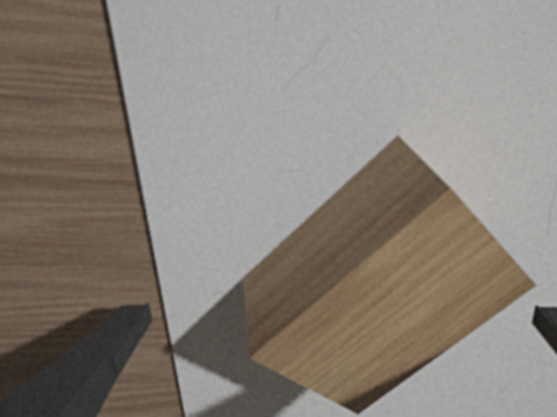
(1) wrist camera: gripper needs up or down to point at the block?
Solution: up
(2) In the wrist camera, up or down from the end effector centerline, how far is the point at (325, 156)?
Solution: up by 1.4 inches
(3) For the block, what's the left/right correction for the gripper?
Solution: right by 0.3 inches
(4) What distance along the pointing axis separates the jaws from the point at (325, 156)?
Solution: 0.6 inches
